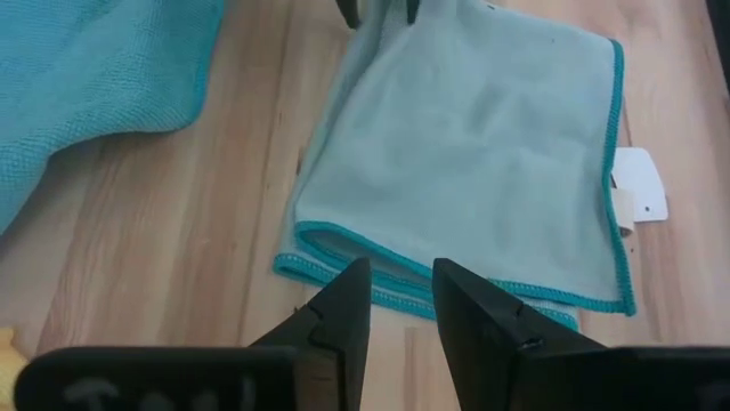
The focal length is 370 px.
The white tag @ (634, 172), left of the hand or right of it?
A: right
B: left
A
Looking down the gripper's axis, how far ahead of the tips is the pale blue microfiber towel @ (457, 166)?
A: 14.8 inches
B: 8.0 inches
C: 2.3 inches
D: 4.3 inches
D
quick check: the pale blue microfiber towel @ (457, 166) left or right of the tool tip
A: left
B: right
B
How far forward is the white tag @ (634, 172), measured from the fingertips along where the gripper points?
A: 14.1 inches
B: 5.3 inches
C: 8.6 inches
B
